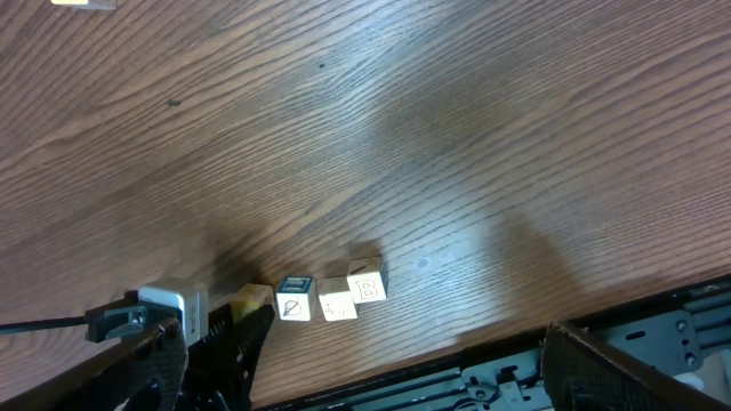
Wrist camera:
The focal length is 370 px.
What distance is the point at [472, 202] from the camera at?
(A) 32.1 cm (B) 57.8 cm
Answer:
(A)
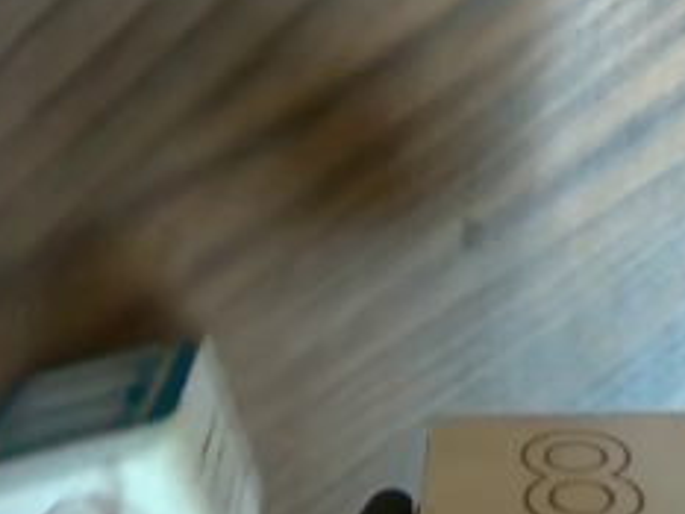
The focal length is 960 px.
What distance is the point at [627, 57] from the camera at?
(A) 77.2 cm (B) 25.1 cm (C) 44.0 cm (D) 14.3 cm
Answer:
(D)
